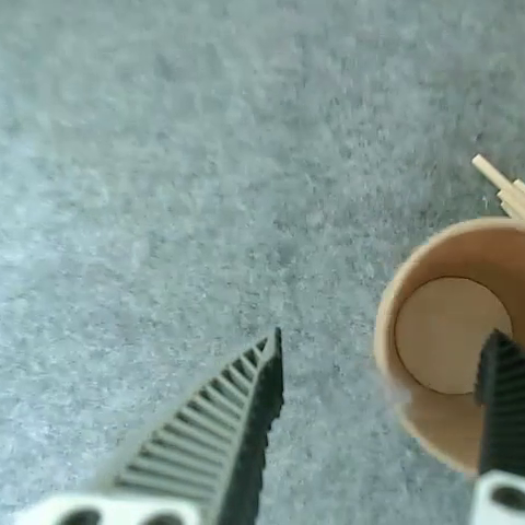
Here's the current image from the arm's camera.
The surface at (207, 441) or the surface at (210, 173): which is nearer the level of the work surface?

The surface at (210, 173)

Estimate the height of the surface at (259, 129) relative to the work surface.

0.0 inches

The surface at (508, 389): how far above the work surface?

5.8 inches

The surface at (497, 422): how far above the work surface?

6.1 inches

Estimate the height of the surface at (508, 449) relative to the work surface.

6.4 inches

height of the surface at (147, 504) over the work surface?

7.0 inches

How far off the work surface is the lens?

10.0 inches

